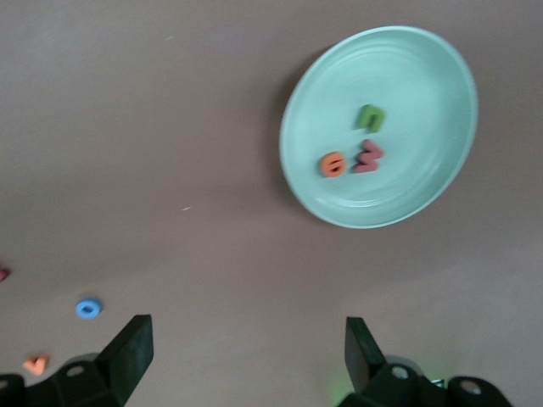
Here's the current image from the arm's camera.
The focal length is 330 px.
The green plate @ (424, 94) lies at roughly 32.6 centimetres from the camera.
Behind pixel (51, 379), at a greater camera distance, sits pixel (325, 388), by 40.7 centimetres.
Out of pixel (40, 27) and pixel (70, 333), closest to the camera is pixel (40, 27).
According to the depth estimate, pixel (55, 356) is 41.1 centimetres from the camera.
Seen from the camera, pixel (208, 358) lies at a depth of 44.8 centimetres.
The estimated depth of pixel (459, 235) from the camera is 41.6 centimetres.
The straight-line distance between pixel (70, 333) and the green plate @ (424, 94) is 48.8 centimetres.
